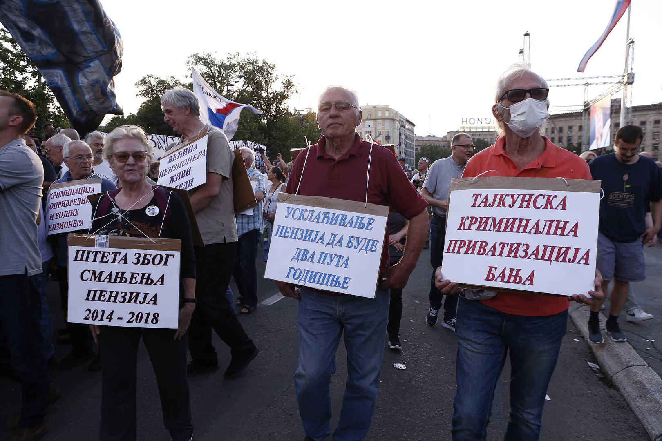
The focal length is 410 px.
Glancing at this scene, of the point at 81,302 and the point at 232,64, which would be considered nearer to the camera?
the point at 81,302

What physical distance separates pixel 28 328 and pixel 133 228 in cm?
109

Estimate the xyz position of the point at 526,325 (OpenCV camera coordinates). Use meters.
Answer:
(0.91, 0.49, 1.92)

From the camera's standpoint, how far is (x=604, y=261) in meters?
4.10

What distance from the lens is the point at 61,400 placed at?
10.4ft

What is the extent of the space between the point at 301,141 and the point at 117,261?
43513 millimetres

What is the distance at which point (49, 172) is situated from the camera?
4504mm

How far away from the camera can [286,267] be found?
7.43 feet

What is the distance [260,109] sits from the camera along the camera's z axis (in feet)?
143

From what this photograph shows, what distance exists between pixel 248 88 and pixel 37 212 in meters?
42.6

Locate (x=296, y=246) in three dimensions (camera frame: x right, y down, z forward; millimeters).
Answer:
(-188, 144, 2258)

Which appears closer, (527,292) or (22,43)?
(527,292)

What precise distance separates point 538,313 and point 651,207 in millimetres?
3414

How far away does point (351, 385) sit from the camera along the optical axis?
2344 millimetres

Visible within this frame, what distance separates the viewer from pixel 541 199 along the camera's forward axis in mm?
1849

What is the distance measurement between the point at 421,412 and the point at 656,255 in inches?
345

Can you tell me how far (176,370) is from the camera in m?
2.38

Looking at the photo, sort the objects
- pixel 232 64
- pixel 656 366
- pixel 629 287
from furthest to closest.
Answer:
pixel 232 64 > pixel 629 287 > pixel 656 366

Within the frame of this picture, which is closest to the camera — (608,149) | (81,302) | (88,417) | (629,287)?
(81,302)

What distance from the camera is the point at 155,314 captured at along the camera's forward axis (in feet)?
7.37

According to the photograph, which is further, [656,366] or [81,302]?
[656,366]

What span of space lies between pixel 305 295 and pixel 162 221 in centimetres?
90

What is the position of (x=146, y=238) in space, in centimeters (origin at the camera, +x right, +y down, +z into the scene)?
(-99, 10, 222)
